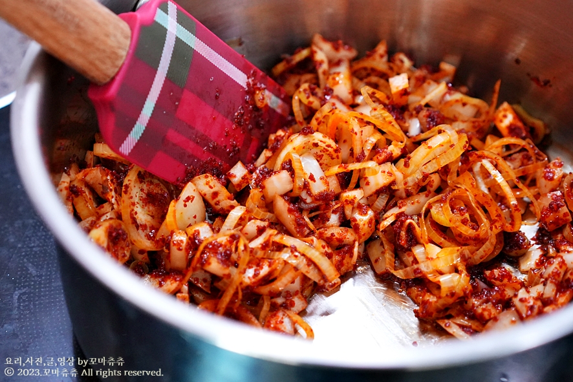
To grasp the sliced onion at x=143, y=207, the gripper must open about 17 mm.
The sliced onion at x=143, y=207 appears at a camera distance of 267 mm.
